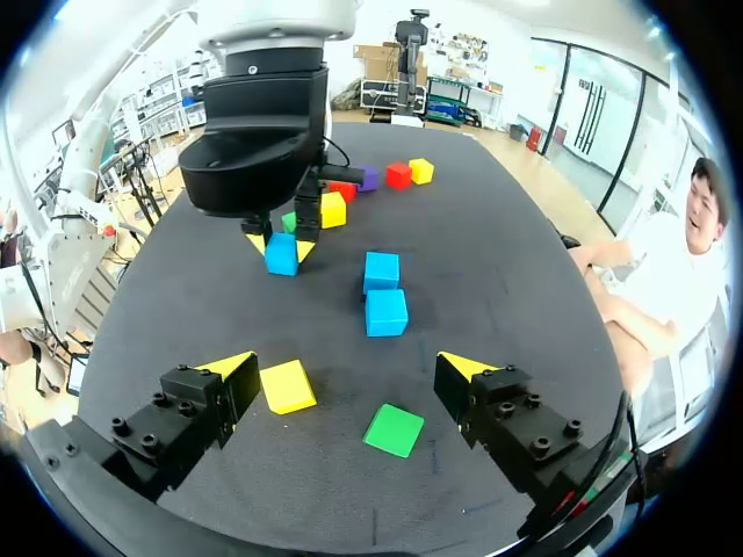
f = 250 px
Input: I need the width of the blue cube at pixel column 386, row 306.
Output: The blue cube at pixel column 386, row 306 is approximately 32 mm in width.
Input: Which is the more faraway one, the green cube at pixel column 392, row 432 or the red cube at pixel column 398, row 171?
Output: Of the green cube at pixel column 392, row 432 and the red cube at pixel column 398, row 171, the camera is farther from the red cube.
